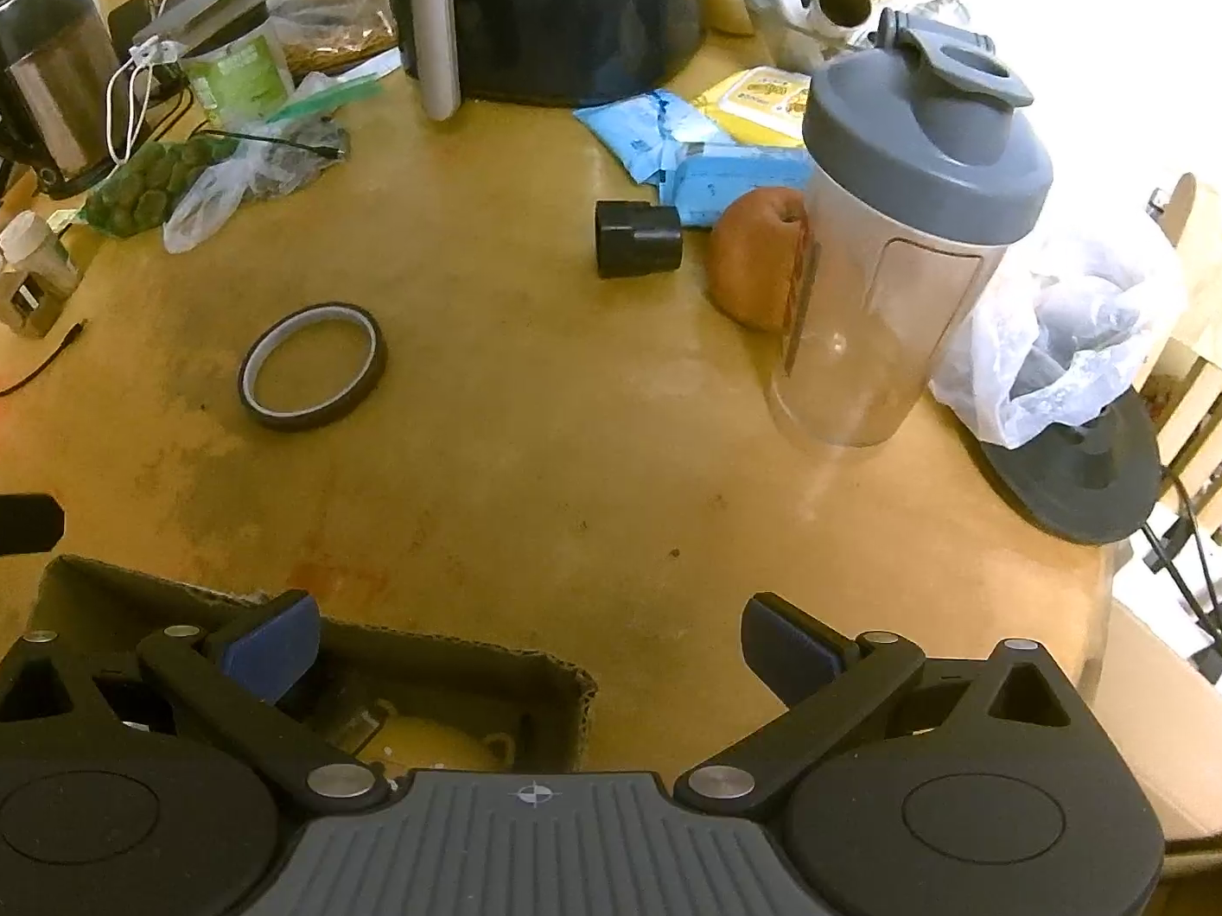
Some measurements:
Ranked by vertical place in the image, with rank 1 nearest the top edge, which of the dark disc or the apple has the higher-numbered rank? Answer: the dark disc
Suppose a hand passes sideways just in front of the lens, blocking the dark disc later than the short black cylinder at (639, 240). From which side, left or right, did it enter? Answer: left
If the dark disc and the apple were both pushed leftward across the camera's view, which of the dark disc or the apple would be in the lead? Answer: the apple
If this image loads line by line from the bottom up, which of the dark disc or the apple appears on screen first? Answer: the dark disc
